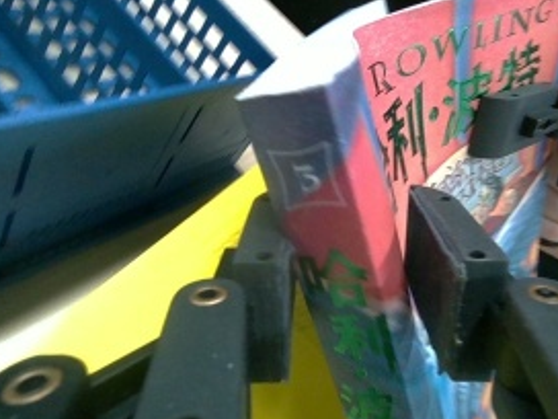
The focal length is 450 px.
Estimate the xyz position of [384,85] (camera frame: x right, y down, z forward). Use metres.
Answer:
(0.027, -0.032, 0.113)

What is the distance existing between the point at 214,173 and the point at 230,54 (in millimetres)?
81

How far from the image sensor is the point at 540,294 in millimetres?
69

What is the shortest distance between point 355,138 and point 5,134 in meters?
0.112

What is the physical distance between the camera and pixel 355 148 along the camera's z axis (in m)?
0.075

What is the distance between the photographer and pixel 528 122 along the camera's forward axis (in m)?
0.152

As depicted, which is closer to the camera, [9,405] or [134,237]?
[9,405]

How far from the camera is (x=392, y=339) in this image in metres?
0.085

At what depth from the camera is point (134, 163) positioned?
0.690ft

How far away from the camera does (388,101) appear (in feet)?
0.381

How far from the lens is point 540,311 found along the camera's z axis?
6.4 cm

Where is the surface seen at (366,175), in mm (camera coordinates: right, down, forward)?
(16, -6, 79)

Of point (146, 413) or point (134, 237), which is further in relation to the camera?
point (134, 237)

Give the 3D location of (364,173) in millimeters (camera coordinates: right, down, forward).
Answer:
(15, -6, 78)

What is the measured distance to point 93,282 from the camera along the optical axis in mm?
224

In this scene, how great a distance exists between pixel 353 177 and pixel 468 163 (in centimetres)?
9.9

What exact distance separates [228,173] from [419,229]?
239 millimetres

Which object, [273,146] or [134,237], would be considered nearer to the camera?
[273,146]

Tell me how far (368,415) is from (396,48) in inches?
3.63

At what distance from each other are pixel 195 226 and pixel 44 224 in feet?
0.351

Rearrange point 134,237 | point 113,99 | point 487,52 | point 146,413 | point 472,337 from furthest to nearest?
point 134,237 > point 113,99 > point 487,52 > point 472,337 > point 146,413

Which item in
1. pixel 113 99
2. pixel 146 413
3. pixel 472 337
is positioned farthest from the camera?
pixel 113 99

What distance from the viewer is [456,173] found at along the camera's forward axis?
15.2 cm
